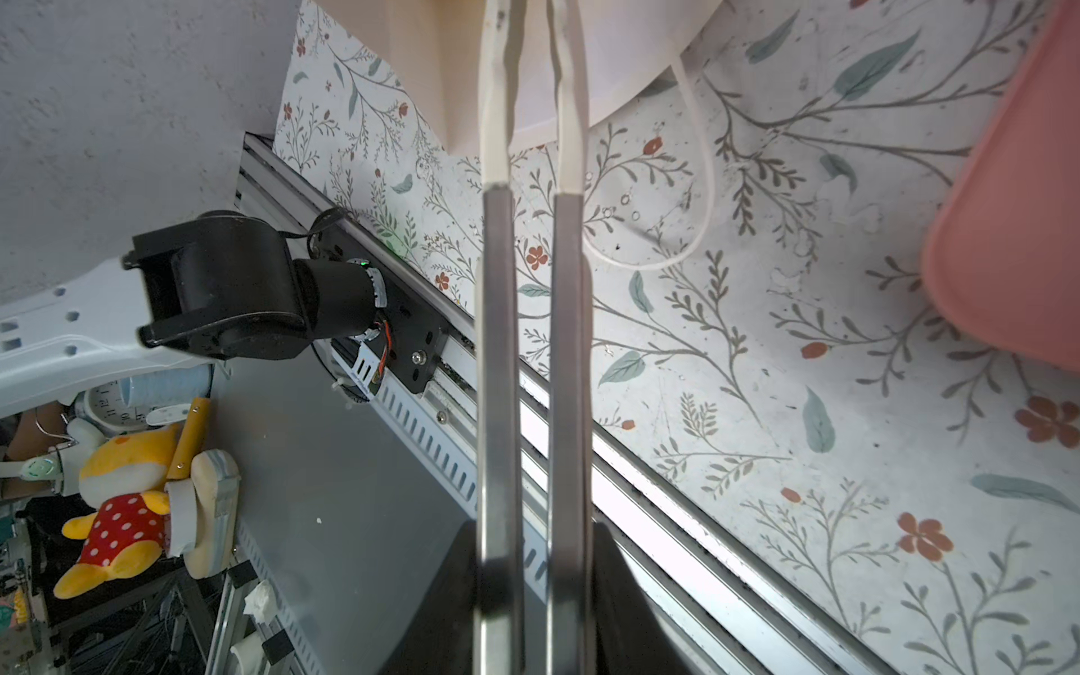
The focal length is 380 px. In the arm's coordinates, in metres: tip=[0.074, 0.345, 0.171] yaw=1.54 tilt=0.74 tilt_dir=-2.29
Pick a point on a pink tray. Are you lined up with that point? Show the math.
Pink tray: at (980, 268)
Spot straight below the gripper: (682, 416)
Error right in the image ≈ 0.115 m
Error up in the image ≈ 0.072 m
Image right, in the arm's axes = (cos(yaw), sin(yaw)) = (cos(1.54), sin(1.54)) = (0.031, 1.000)
Image up, in the arm's axes = (-sin(yaw), cos(yaw)) = (-1.000, 0.031)
Move = error right × image right + error up × image up = 0.115 × (0.031, 1.000) + 0.072 × (-1.000, 0.031) = (-0.068, 0.117) m
New position = tip + move = (0.074, 0.345) + (-0.068, 0.117) = (0.006, 0.462) m
Distance to move = √((-0.068)² + 0.117²) = 0.135 m
Lined up (within 0.02 m)? 0.135 ≥ 0.02, so no
